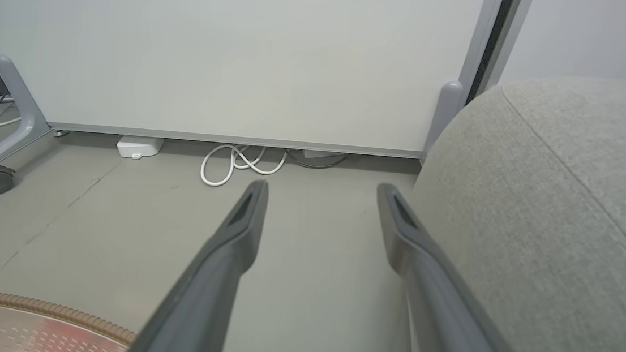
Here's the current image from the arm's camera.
Please tell me the depth of the spot at pixel (x=134, y=66) as seen from the camera. Measure in cm. Roughly is fine. Digits only. Answer: 57
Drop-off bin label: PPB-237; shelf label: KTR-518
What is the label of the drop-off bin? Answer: The drop-off bin's label is PPB-237.
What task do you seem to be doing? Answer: Unclear; perhaps approaching a cable
Are the camera and the spot at pixel (x=252, y=64) less than 22 cm apart? True or false? Answer: False.
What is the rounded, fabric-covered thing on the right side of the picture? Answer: Grey upholstered furniture
What is the distance between the camera and the point at pixel (x=558, y=200)? Measure in cm. Roughly is fine. Digits only. Answer: 14
Which is further into the scene, the spot at pixel (x=196, y=91) or the spot at pixel (x=498, y=44)? Answer: spot at pixel (x=196, y=91)
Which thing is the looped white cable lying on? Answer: The looped white cable is lying on the grey floor.
